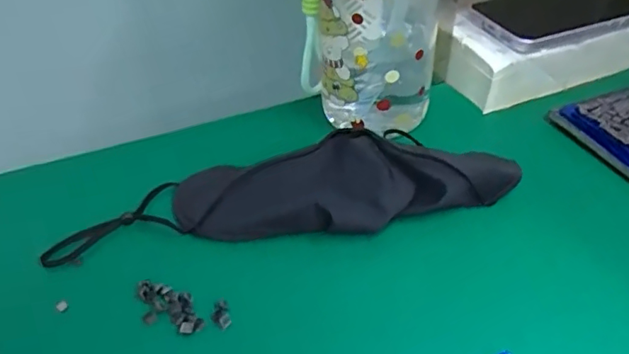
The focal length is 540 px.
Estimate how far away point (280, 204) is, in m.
0.327
